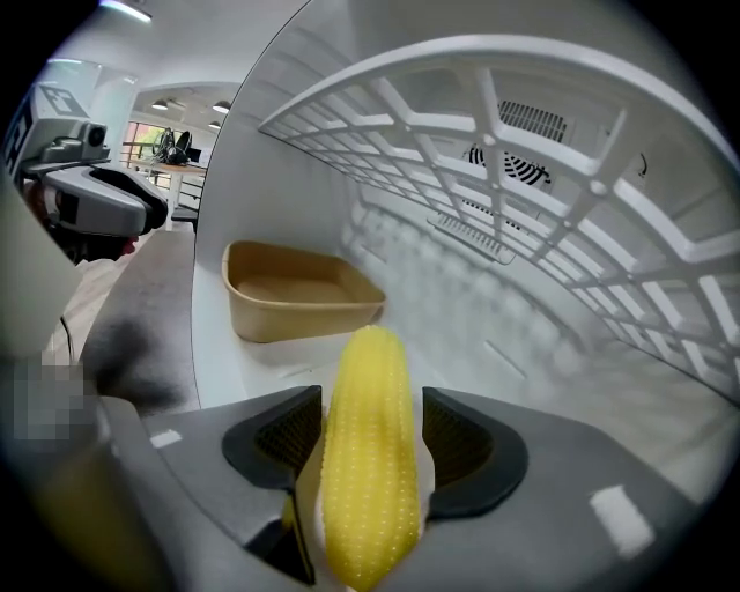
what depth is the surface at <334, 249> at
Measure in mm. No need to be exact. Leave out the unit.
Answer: 296
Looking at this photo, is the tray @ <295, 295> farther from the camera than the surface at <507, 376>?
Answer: Yes.
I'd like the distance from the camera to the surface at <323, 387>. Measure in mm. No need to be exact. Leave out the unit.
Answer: 128
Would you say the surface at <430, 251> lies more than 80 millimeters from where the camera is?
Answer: Yes.
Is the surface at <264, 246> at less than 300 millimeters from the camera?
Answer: Yes.
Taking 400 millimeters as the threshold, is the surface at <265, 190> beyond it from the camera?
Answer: No.
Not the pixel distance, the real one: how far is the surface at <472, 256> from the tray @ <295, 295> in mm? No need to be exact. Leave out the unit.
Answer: 211
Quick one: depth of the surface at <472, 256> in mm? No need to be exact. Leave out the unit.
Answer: 171
